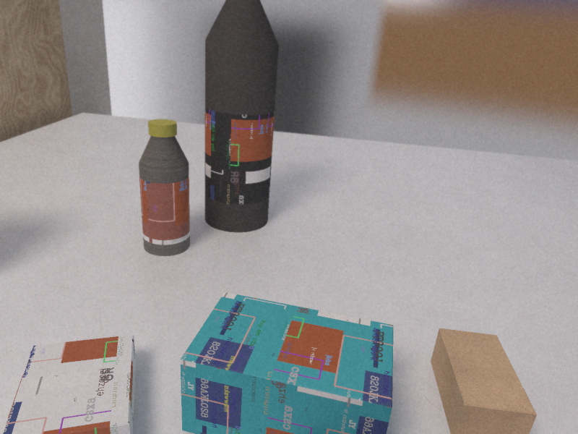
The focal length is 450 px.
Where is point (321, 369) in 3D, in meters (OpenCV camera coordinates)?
(0.020, 0.096, 0.281)

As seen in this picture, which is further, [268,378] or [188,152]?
[188,152]

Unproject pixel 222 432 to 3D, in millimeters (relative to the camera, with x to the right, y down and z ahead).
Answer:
(-44, 143, 298)

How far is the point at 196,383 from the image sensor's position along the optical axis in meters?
0.286

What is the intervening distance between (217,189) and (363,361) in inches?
13.44

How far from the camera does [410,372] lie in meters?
0.376

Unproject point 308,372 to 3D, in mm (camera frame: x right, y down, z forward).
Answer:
(12, 96, 278)

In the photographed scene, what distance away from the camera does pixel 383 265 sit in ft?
1.777

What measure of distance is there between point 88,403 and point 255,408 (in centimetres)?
10.7

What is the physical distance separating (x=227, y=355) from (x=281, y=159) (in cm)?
66.2

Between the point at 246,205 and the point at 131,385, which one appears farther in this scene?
the point at 246,205

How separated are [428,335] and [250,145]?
0.296 meters

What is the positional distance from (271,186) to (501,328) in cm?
43.3

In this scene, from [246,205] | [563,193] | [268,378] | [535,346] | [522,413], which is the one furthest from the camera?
[563,193]

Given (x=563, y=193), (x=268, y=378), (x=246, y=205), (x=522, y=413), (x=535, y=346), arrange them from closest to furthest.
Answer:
(x=268, y=378)
(x=522, y=413)
(x=535, y=346)
(x=246, y=205)
(x=563, y=193)

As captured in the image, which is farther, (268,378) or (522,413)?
(522,413)

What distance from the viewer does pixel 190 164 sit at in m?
0.840

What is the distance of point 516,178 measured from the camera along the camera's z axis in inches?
36.25

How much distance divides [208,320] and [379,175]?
61.7 cm

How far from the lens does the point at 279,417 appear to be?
0.281 meters

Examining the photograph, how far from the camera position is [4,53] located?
0.912 m

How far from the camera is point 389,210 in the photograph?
70.7 centimetres

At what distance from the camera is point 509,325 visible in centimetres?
44.8
